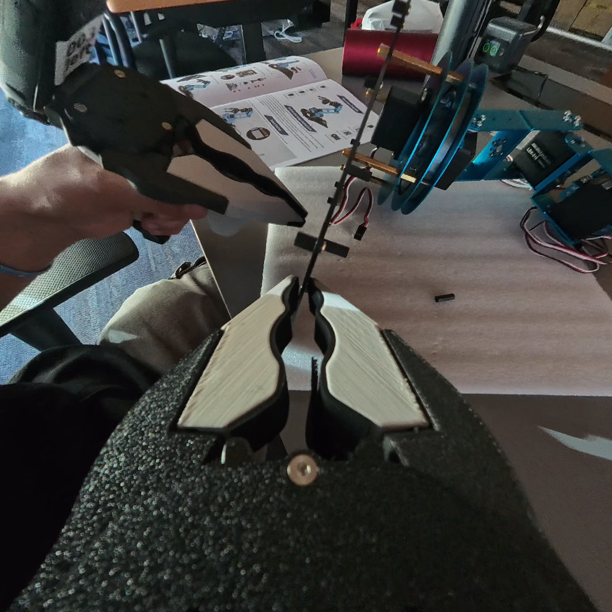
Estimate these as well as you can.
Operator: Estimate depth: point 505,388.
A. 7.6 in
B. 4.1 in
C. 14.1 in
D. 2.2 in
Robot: A
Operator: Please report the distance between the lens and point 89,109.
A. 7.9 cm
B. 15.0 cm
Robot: B
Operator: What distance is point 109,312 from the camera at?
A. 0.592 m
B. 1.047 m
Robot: B
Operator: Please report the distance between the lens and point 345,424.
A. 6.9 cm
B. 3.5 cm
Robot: A
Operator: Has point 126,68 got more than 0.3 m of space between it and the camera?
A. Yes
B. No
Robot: B
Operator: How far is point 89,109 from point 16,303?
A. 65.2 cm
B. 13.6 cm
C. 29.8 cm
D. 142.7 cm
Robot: C
